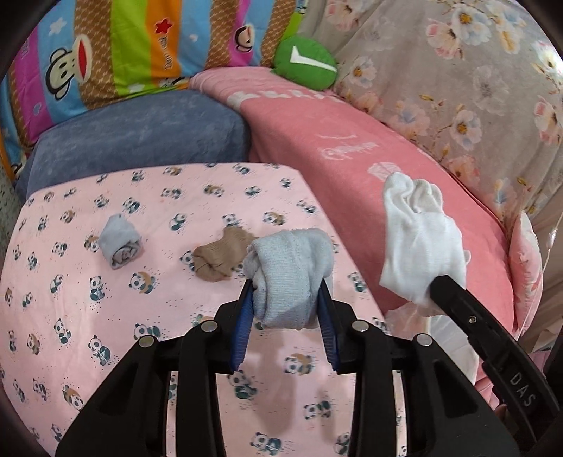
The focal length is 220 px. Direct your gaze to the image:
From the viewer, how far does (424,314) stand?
11.7 centimetres

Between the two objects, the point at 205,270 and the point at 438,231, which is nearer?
the point at 438,231

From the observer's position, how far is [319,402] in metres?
0.20

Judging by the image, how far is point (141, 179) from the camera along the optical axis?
1.072 feet

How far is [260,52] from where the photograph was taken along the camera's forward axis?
0.79 metres

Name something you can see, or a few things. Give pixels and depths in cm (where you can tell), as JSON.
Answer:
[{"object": "blue cushion", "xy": [140, 133], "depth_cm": 43.5}, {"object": "green cushion", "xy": [304, 63], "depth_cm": 85.4}, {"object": "rolled grey sock", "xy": [291, 266], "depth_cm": 10.5}, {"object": "pink panda-print cloth", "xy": [88, 316]}, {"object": "white sock", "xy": [418, 239], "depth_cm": 11.2}, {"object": "pink blanket", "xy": [352, 158], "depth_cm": 50.0}]

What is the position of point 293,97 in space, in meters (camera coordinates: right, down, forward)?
(0.025, -0.499, 0.704)

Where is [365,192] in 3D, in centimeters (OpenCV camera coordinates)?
(16.7, -8.1, 43.4)

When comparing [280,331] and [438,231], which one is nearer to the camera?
[438,231]

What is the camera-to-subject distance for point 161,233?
0.28 meters

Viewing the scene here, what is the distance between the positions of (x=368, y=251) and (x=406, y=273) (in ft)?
1.22

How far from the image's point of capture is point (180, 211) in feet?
1.02

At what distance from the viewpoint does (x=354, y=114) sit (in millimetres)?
823

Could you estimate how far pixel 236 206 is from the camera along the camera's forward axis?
0.35 meters

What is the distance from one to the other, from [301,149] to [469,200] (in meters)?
0.76

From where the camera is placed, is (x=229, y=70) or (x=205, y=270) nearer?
(x=205, y=270)

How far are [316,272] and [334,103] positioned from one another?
37.88 inches

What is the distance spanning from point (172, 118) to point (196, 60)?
37.0 centimetres
